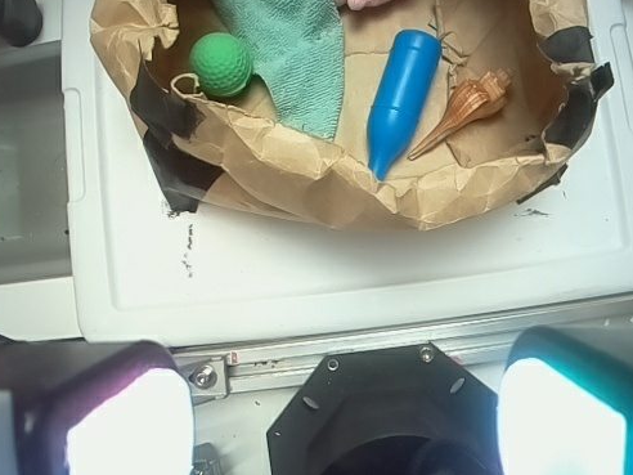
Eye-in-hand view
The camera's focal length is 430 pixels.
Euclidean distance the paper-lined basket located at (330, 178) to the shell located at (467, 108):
0.139 m.
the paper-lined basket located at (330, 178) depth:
0.173 m.
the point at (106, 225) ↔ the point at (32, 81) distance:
0.135 m.
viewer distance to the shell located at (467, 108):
0.261 m.
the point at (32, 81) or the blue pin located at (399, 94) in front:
The blue pin located at (399, 94).
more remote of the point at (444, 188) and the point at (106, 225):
The point at (106, 225).
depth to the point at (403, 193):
0.175 m.
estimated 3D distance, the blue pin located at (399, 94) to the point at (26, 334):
0.312 m.
